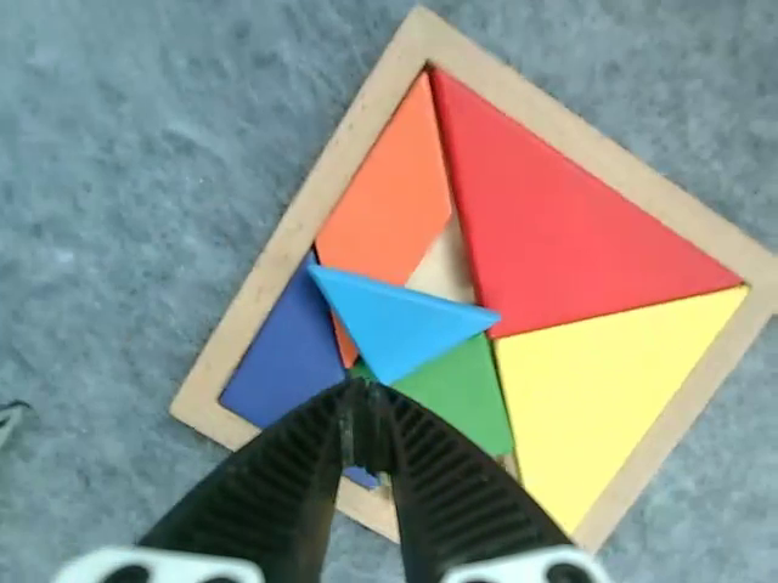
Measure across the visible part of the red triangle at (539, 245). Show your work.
True span ≈ 4.1 cm
Edges: (495, 309), (589, 174)
Span in pixels = √((589 − 495)² + (309 − 174)²) = 165 px
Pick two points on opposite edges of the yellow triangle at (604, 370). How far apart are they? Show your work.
True span ≈ 3.9 cm
Edges: (548, 329), (659, 411)
Span in pixels = √((659 − 548)² + (411 − 329)²) = 138 px
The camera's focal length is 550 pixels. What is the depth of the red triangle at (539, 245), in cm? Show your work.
Depth = focal length × true span / span in pixels = 550 × 4.1 / 165 = 13.7 cm
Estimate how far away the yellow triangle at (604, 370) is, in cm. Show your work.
Depth = focal length × true span / span in pixels = 550 × 3.9 / 138 = 15.5 cm
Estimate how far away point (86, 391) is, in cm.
15.3
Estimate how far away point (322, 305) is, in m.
0.142
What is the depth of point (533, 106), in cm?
13.5
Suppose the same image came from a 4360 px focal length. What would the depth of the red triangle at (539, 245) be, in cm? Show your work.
Depth = focal length × true span / span in pixels = 4360 × 4.1 / 165 = 108.3 cm
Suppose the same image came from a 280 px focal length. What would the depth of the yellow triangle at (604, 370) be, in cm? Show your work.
Depth = focal length × true span / span in pixels = 280 × 3.9 / 138 = 7.9 cm
